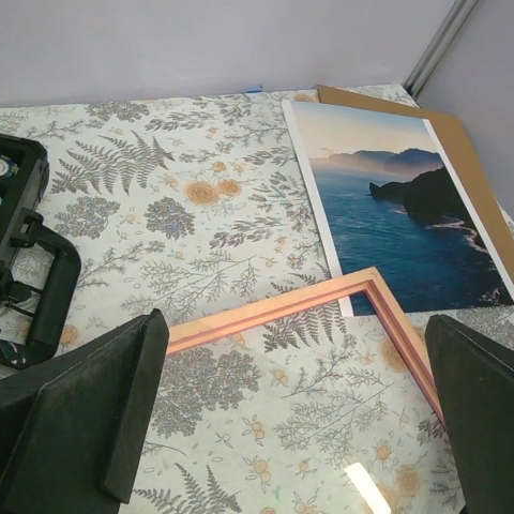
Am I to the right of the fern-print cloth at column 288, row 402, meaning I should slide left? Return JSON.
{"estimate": true}
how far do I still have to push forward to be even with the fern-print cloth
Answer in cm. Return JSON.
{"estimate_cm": 11.2}
